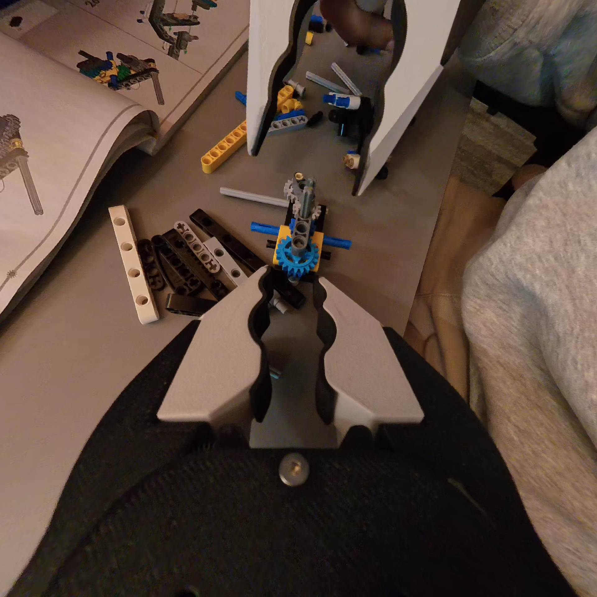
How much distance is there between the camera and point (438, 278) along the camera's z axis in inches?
9.20

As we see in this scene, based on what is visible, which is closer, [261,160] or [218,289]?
[218,289]

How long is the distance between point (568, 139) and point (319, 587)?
0.435m

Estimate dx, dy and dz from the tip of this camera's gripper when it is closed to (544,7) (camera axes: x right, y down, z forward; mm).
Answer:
(176, -193, 26)

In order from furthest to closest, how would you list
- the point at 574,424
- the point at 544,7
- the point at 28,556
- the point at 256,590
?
the point at 544,7, the point at 574,424, the point at 28,556, the point at 256,590

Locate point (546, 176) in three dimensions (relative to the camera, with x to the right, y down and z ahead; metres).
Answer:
(0.164, -0.081, 0.165)

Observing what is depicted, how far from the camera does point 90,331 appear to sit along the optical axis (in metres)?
0.129

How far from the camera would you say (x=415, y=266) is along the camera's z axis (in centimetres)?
18.7

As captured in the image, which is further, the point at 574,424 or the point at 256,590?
the point at 574,424

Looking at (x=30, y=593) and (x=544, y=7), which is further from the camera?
(x=544, y=7)

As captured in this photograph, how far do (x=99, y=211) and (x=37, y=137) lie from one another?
1.54 inches

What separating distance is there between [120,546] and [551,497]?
21.3 centimetres

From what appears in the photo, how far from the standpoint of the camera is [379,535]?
0.042 m

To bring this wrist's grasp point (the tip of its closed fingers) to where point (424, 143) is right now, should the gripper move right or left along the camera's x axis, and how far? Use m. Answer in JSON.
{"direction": "right", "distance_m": 0.114}

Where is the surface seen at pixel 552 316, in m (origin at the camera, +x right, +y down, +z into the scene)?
(0.137, 0.010, 0.135)

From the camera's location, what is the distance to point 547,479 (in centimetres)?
14.3

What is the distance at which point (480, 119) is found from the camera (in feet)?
4.638

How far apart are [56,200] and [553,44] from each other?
0.368 metres

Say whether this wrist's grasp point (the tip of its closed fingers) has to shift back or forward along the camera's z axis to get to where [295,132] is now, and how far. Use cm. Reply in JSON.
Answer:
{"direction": "forward", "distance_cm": 4.2}

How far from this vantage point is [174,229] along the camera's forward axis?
146mm

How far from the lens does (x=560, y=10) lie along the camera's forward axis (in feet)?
0.590

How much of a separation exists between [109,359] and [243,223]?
107mm

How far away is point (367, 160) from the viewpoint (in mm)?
133

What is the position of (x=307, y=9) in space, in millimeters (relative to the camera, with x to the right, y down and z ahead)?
(4, -141, 123)

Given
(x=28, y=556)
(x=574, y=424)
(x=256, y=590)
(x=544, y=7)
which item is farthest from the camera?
(x=544, y=7)

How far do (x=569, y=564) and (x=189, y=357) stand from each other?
0.831 ft

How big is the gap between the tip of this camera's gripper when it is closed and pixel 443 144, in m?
0.200
